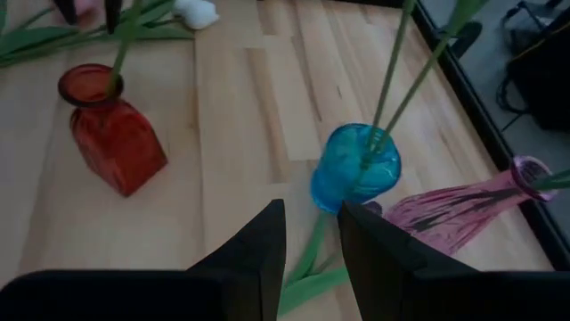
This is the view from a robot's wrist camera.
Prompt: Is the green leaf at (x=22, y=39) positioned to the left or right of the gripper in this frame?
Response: Left

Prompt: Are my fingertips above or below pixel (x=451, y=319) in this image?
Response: Above

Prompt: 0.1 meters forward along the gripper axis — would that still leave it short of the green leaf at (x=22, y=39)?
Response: Yes

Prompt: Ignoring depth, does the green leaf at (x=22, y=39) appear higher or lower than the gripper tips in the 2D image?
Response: Higher

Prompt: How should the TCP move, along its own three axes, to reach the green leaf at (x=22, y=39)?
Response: 0.303 meters left, 0.071 meters up, 0.247 meters forward

